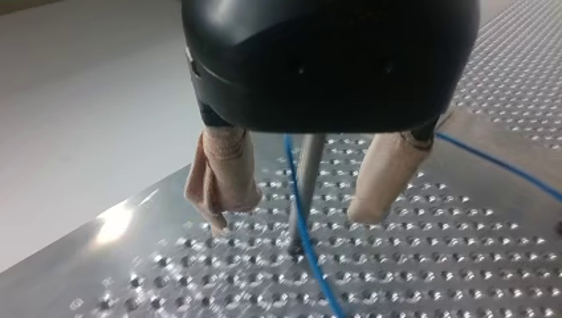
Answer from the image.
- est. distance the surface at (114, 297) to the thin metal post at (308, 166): 13.6 cm.
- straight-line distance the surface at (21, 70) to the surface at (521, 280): 48.6 cm.
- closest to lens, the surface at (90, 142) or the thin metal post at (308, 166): The thin metal post at (308, 166).
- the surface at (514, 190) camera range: 34.2 cm.
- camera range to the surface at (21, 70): 41.4 cm.
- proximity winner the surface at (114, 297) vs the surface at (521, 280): The surface at (114, 297).
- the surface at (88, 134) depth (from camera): 34.7 cm.
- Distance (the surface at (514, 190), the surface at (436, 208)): 8.1 cm.
